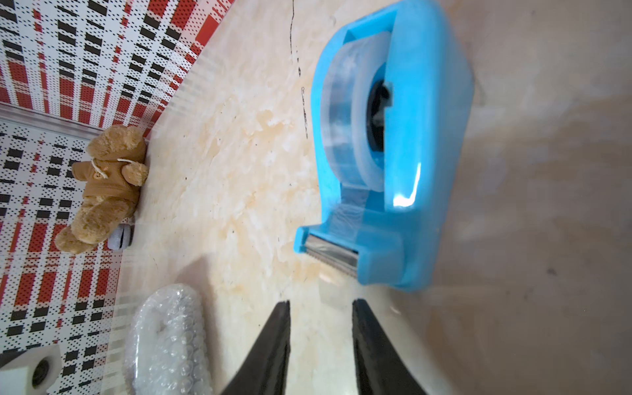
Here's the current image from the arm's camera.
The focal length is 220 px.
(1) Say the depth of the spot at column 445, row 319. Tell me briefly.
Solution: Maybe 8.8 centimetres.
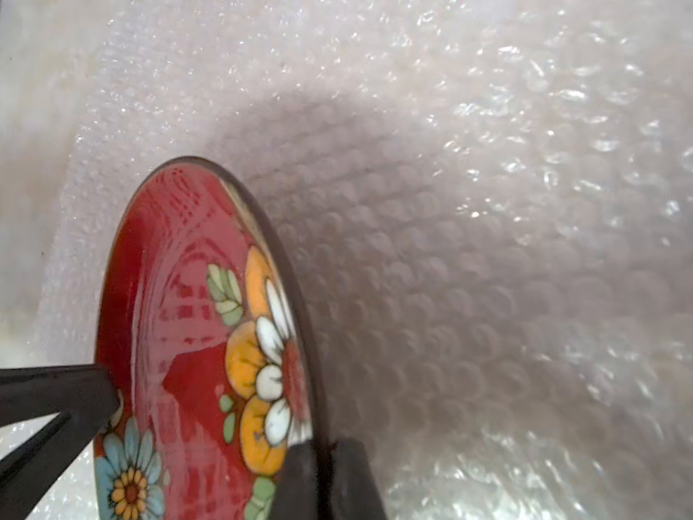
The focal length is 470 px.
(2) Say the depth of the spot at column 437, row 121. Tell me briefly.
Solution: Maybe 13.9 centimetres.
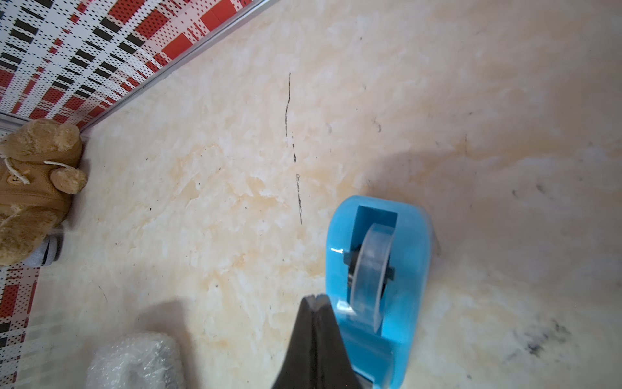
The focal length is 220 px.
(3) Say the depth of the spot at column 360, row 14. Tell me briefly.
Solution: Maybe 19.7 centimetres.
